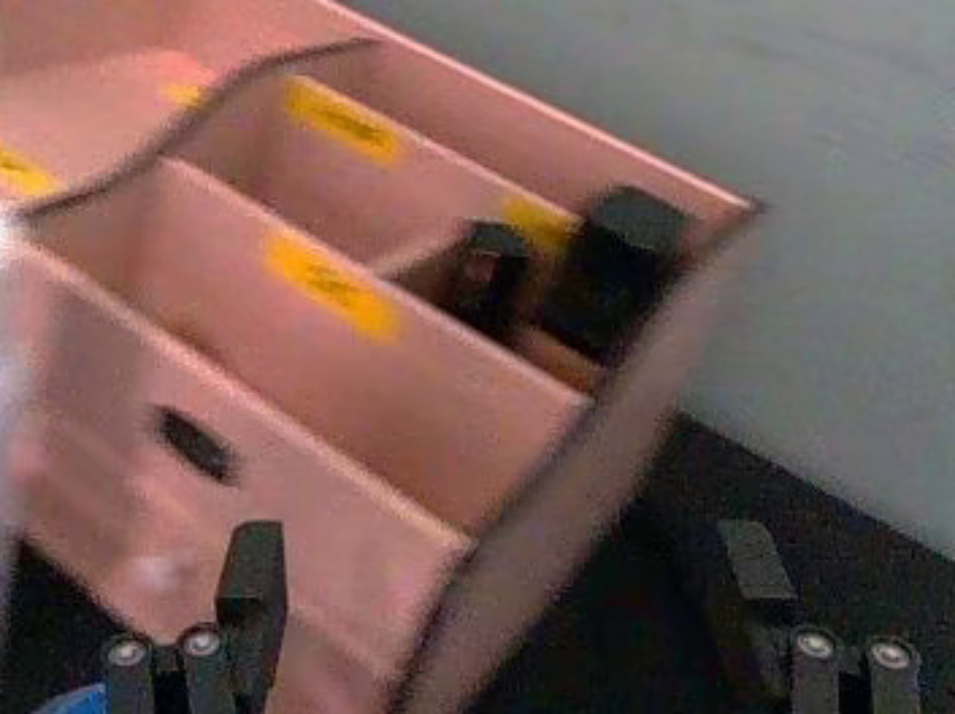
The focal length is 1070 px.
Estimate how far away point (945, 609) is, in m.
0.415
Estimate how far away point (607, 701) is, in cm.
33.4
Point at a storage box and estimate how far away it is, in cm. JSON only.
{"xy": [166, 174], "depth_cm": 34.6}
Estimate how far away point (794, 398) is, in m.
0.479
